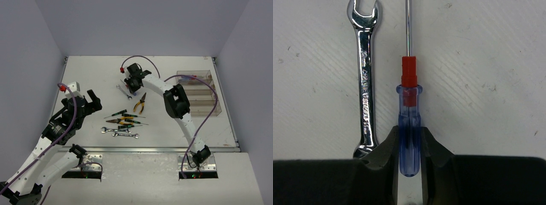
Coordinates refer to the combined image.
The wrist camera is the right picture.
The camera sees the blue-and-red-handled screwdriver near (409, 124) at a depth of 13.7 cm.
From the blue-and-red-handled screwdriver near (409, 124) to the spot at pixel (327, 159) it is 9.0 cm.
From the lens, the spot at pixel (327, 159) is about 16.0 cm away.
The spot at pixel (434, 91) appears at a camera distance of 14.0 cm.
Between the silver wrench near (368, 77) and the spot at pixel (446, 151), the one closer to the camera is the spot at pixel (446, 151).
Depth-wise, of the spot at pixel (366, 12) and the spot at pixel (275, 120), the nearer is the spot at pixel (366, 12).
